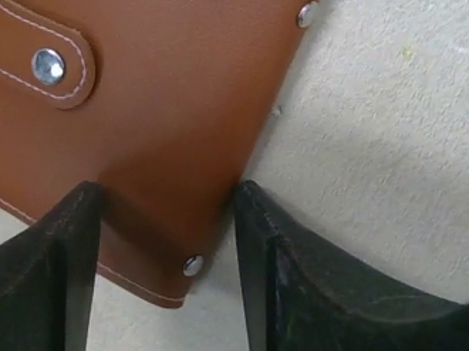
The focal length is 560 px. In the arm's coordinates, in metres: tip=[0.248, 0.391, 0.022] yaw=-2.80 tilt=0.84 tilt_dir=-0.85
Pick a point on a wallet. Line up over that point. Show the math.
Wallet: pixel (148, 17)
Spot straight below the gripper: (167, 194)
Gap right in the picture ~ -0.002 m
Gap up in the picture ~ 0.046 m
Picture right, in the arm's axes = (cos(yaw), sin(yaw)) = (cos(-2.80), sin(-2.80)) = (-0.942, -0.335)
Picture up, in the arm's axes = (-sin(yaw), cos(yaw)) = (0.335, -0.942)
Move = gap right * picture right + gap up * picture up = -0.002 * (-0.942, -0.335) + 0.046 * (0.335, -0.942) = (0.017, -0.043) m
New position = tip + move = (0.248, 0.391) + (0.017, -0.043) = (0.265, 0.348) m
Distance to move = sqrt(0.017**2 + (-0.043)**2) = 0.046 m
Lined up to begin with (within 0.02 m)? 0.046 >= 0.02, so no
